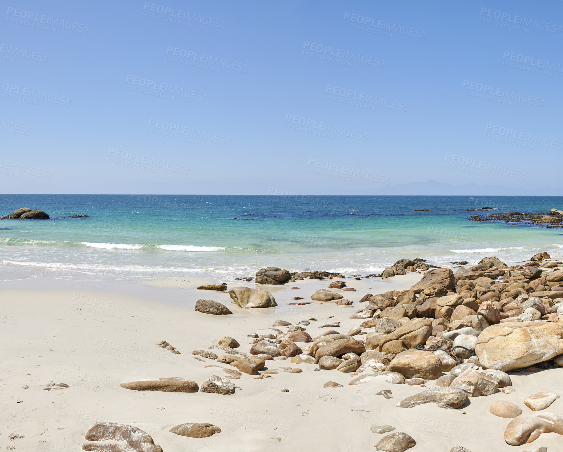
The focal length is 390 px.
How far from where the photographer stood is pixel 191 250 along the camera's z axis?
936 inches

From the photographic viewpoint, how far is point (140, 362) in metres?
6.45

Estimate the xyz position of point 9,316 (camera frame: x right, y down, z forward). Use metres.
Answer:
(-6.21, 2.07, 8.91)

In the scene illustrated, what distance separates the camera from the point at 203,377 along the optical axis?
5.93 m

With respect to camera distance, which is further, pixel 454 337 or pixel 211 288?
pixel 211 288

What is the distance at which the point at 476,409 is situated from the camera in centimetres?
448

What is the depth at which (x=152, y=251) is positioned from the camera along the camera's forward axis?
23.0 m

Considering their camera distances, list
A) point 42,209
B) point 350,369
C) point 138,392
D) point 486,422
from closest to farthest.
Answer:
1. point 486,422
2. point 138,392
3. point 350,369
4. point 42,209

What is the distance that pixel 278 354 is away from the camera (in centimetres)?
743

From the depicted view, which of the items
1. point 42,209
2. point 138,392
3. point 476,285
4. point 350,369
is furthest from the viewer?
point 42,209

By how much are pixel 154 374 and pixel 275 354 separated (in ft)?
7.80

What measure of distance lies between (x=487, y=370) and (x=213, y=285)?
9.86 m

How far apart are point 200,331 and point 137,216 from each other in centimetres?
5133

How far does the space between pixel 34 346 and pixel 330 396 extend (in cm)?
506

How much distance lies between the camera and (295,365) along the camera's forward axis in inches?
272

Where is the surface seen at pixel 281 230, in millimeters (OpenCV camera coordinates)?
(-33, 398, 36344)

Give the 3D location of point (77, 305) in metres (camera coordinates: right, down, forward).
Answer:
(-5.51, 2.14, 10.55)

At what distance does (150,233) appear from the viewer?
33.0 meters

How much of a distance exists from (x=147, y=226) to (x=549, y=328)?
1533 inches

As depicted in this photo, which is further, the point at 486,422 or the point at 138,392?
the point at 138,392

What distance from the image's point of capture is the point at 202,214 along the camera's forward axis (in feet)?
197

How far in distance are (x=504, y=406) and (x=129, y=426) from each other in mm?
4035

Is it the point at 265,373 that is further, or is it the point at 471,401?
the point at 265,373
